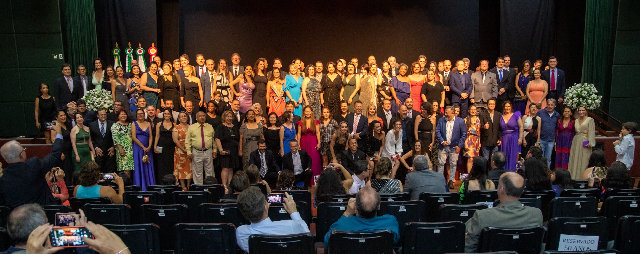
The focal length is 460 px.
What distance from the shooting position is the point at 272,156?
686 centimetres

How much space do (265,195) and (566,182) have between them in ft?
10.3

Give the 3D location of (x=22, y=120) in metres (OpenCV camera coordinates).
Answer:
(-6.13, -0.13, 9.49)

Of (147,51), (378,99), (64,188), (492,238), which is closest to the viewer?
(492,238)

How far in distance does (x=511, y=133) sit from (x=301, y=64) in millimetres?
3948

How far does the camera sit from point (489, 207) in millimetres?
4098

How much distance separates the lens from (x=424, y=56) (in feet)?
29.6

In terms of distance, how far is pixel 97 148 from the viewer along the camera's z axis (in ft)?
23.6

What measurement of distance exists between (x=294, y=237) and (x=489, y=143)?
5611mm

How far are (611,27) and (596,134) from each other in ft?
7.91

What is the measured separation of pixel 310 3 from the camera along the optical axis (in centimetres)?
1130

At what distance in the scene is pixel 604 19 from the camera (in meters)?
9.62

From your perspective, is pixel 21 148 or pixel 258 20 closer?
pixel 21 148

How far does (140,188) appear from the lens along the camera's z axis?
5.33 metres

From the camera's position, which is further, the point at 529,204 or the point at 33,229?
the point at 529,204

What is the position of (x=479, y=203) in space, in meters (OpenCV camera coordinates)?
(1.37, 0.66, 3.97)

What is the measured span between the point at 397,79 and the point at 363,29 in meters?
3.24

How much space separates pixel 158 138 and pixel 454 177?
4988mm

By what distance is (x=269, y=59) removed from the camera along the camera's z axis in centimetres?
1133

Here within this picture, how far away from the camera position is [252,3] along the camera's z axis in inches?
441

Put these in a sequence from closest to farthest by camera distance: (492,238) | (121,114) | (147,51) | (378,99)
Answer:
(492,238) < (121,114) < (378,99) < (147,51)

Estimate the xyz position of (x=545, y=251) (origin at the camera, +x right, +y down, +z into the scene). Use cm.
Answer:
(123, 68, 251)
